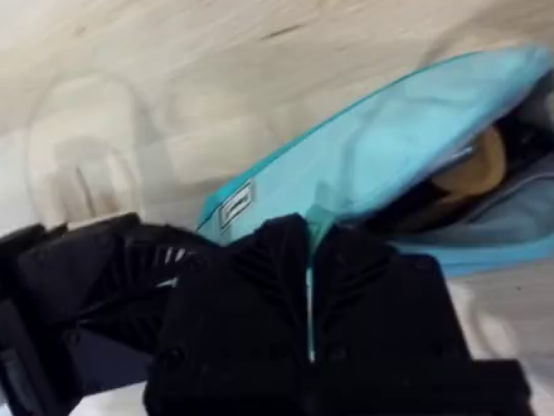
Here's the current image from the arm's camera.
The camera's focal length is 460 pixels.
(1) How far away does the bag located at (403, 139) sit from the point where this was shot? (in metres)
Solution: Roughly 0.212 meters from the viewpoint.
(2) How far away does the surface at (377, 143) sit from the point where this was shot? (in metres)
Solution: Roughly 0.218 meters from the viewpoint.
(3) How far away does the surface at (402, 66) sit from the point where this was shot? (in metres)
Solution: Roughly 0.271 meters from the viewpoint.
